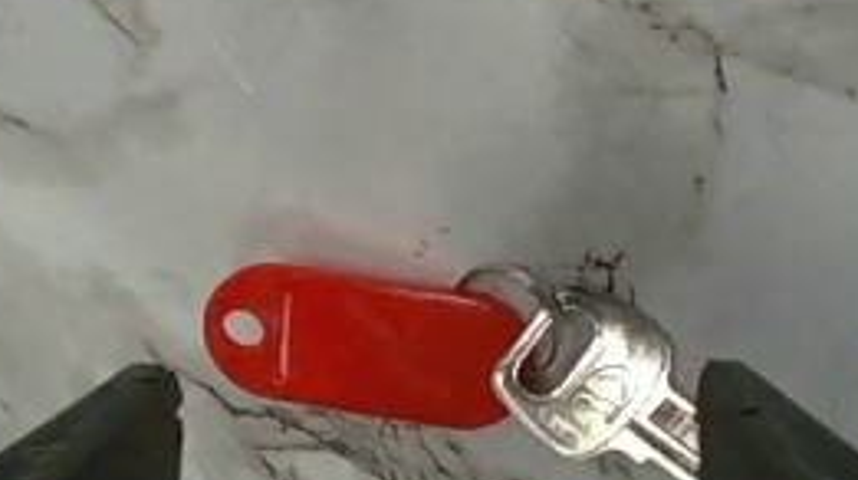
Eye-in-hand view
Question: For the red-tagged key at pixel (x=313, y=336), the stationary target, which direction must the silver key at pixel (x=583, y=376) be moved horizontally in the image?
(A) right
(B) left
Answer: (B)

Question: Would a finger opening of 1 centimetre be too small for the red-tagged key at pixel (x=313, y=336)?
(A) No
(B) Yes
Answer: (B)

